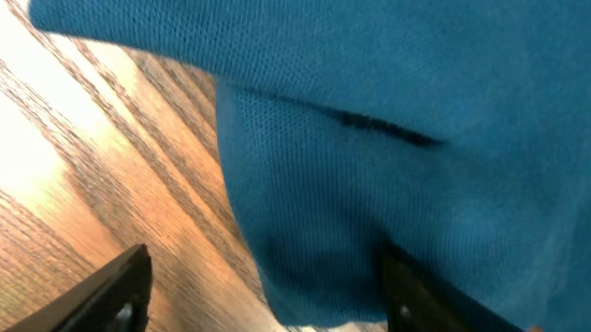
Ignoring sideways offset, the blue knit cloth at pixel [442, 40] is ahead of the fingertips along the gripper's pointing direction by 0.015 metres.
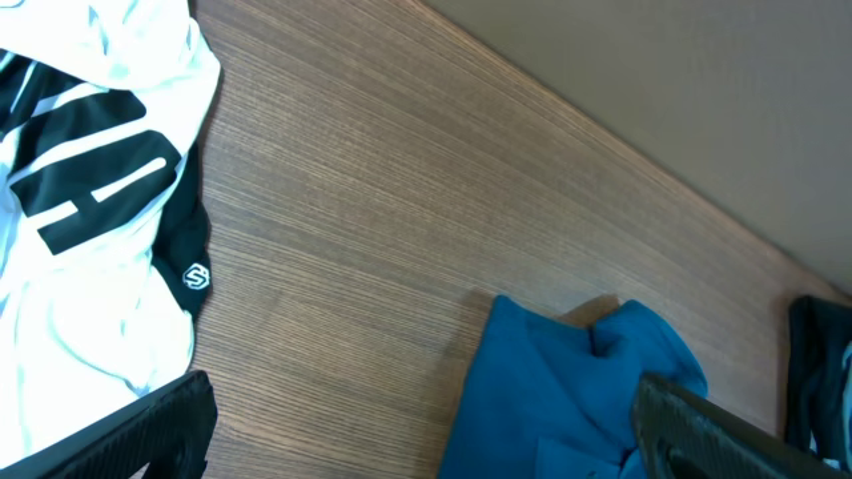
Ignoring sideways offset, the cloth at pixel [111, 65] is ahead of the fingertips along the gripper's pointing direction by 0.206 metres.
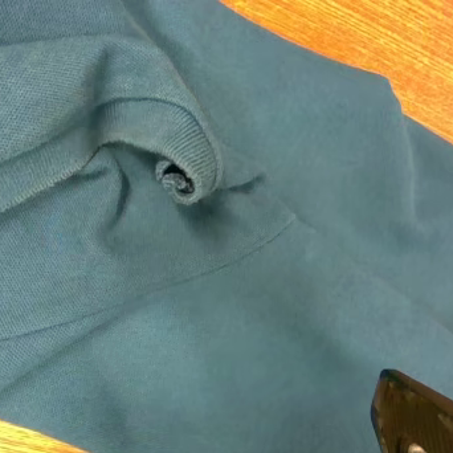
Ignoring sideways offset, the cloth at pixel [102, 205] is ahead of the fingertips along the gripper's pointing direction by 0.120 metres.
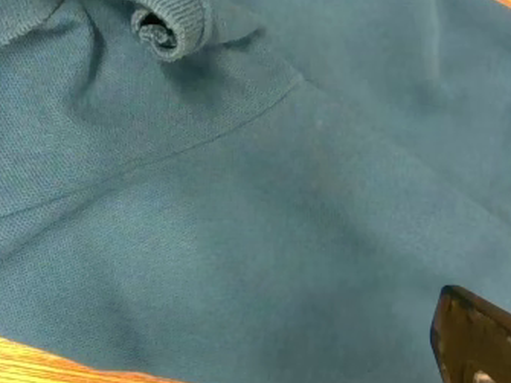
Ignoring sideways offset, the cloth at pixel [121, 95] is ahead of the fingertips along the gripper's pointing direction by 0.119 metres.
